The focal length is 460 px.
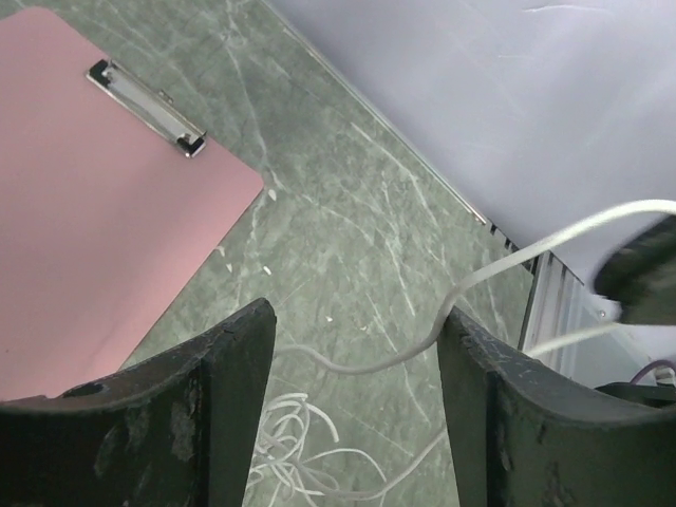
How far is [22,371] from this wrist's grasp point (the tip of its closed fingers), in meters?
0.23

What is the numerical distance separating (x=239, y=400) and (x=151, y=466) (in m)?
0.04

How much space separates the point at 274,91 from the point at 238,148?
9.3 centimetres

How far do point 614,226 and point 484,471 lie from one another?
0.59 metres

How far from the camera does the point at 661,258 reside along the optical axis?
0.09m

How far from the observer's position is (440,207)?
0.54 metres

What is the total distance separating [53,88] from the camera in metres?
0.35

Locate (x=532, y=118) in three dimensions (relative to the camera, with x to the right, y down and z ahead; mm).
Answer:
(229, -158, 519)

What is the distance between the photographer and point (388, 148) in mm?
534

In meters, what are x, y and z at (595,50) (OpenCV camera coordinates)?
(0.263, -0.208, 0.445)

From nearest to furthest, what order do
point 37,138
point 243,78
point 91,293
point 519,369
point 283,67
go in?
point 519,369
point 91,293
point 37,138
point 243,78
point 283,67

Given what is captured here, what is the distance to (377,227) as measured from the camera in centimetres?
47.2

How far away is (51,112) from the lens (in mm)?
341

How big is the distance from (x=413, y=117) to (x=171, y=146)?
32.5cm

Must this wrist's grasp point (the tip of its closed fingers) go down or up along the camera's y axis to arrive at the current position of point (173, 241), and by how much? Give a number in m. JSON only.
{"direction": "up", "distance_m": 0.027}

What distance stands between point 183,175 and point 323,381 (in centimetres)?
20.0

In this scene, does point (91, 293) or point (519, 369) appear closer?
point (519, 369)

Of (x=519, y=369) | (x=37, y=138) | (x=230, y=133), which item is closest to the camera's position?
(x=519, y=369)

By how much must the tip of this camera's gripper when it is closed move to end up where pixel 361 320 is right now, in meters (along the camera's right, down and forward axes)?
(0.017, 0.042, 0.263)

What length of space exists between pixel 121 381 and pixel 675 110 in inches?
21.99

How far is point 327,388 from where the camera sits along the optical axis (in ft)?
1.21

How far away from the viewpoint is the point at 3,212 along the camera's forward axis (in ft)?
0.98

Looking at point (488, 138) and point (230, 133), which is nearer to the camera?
point (230, 133)

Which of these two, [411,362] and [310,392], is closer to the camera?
[310,392]

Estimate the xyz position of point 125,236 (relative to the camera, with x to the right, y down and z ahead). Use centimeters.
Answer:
(-14.9, -1.2, 33.2)

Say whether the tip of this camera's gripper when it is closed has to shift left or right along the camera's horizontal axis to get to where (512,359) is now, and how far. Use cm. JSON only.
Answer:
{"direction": "right", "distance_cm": 3.1}

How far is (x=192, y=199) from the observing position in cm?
37.2
